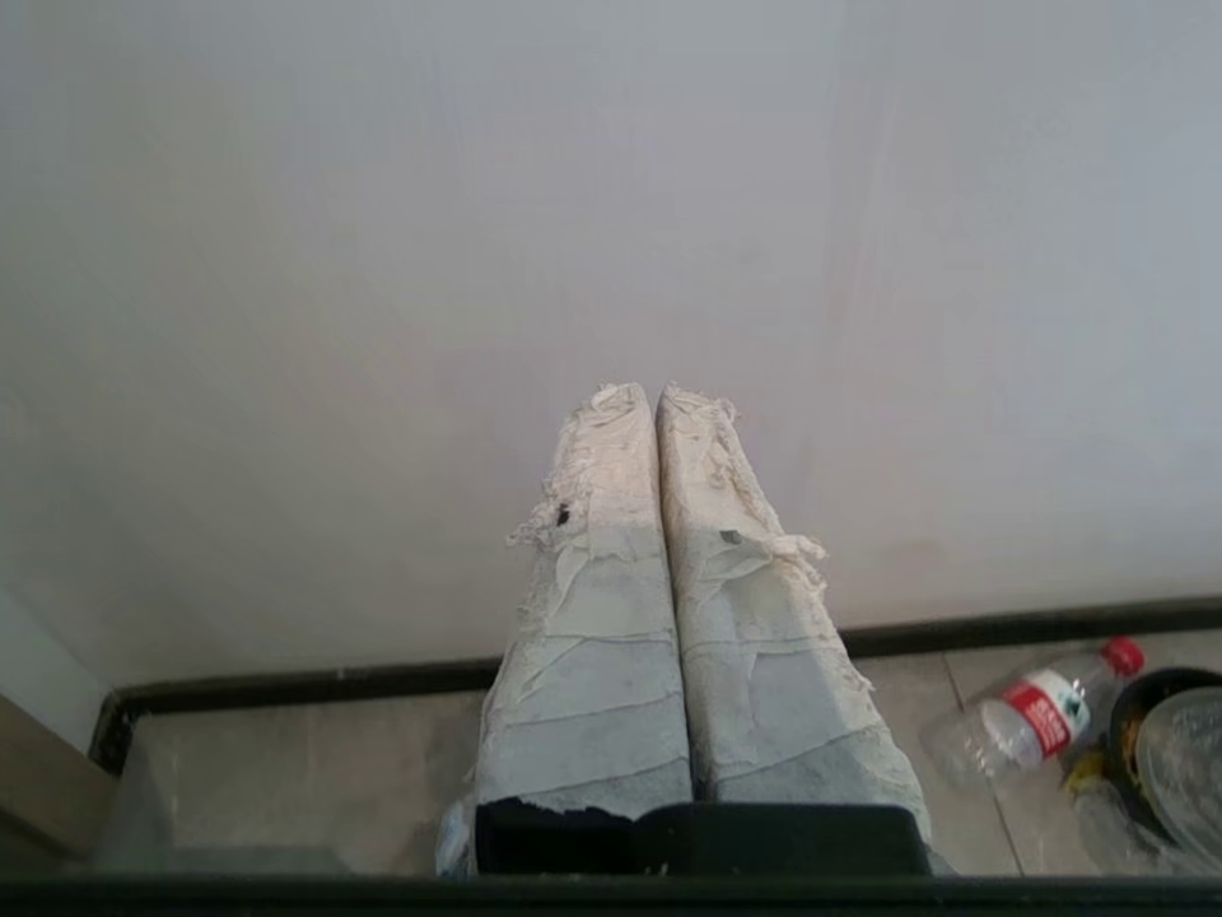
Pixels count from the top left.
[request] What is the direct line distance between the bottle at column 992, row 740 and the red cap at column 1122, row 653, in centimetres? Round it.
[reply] 15 cm
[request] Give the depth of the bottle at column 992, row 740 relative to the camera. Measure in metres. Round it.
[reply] 0.73 m
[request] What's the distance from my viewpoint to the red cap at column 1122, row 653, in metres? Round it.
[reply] 0.75 m
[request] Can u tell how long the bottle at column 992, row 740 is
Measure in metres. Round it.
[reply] 0.22 m
